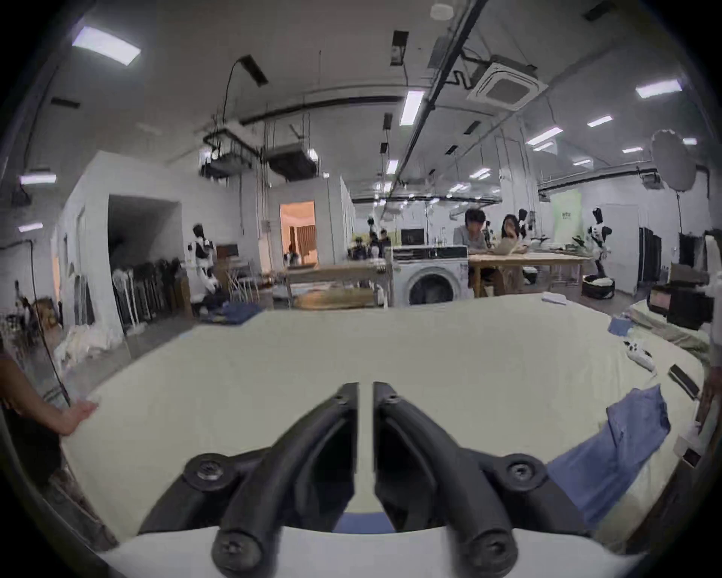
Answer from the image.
Input: Need depth of point (x=390, y=320) from the camera. Report lengths in inches. Roughly is fine.
Output: The camera is 34 inches from point (x=390, y=320).
Input: Looking at this photo, what's the depth of point (x=499, y=129) in inches? Roughly is fine.
Output: The camera is 183 inches from point (x=499, y=129).
Input: Camera-wise, point (x=252, y=163) or point (x=319, y=328), which is closer?
Output: Point (x=319, y=328) is in front.
Input: Estimate how far from the lens point (x=352, y=352) is. Report lengths in inches. Roughly is fine.
Output: About 24 inches from the camera.
Input: What's the distance between point (x=200, y=437) and point (x=319, y=328) in inches? Roughly is fine.
Output: I get 23 inches.
Input: farther from camera: point (x=200, y=437) or point (x=424, y=346)?
Output: Farther: point (x=424, y=346)
